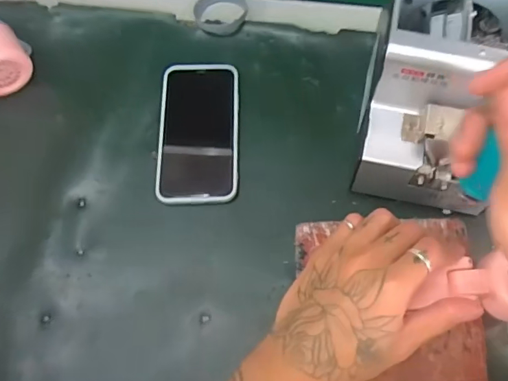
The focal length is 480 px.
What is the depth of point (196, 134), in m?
0.459
